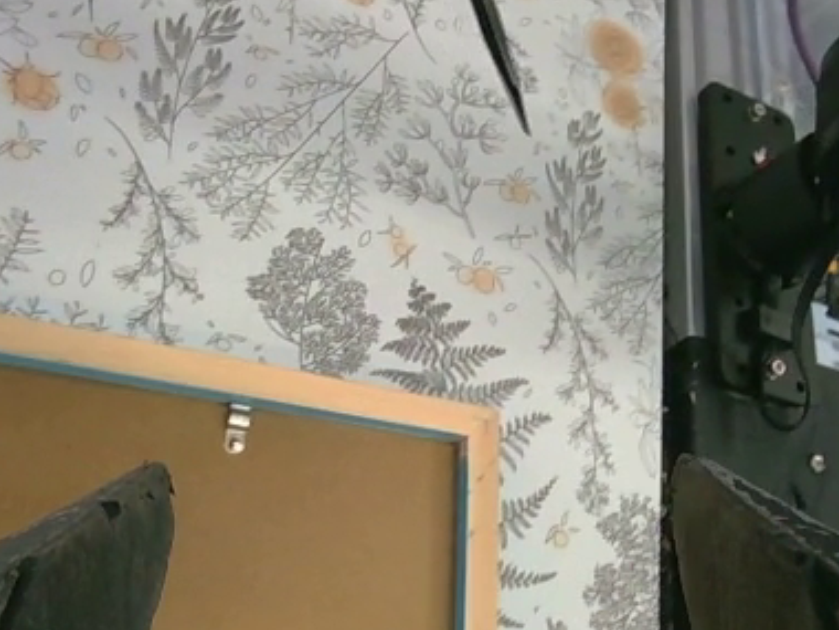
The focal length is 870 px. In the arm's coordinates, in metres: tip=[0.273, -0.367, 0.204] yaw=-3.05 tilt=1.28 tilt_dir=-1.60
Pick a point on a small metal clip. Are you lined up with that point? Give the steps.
Small metal clip: pixel (237, 416)
Spot straight below the gripper: (229, 612)
Error right in the image ≈ -0.004 m
Error up in the image ≈ 0.071 m
Image right, in the arm's axes = (cos(yaw), sin(yaw)) = (cos(-3.05), sin(-3.05)) = (-0.996, -0.091)
Image up, in the arm's axes = (-sin(yaw), cos(yaw)) = (0.091, -0.996)
Move = error right · image right + error up · image up = -0.004 · (-0.996, -0.091) + 0.071 · (0.091, -0.996) = (0.010, -0.070) m
Target = tip + move = (0.273, -0.367) + (0.010, -0.070) = (0.283, -0.437) m
Distance to move = √(0.010² + (-0.070)²) = 0.071 m
Lined up (within 0.02 m)? 0.071 ≥ 0.02, so no
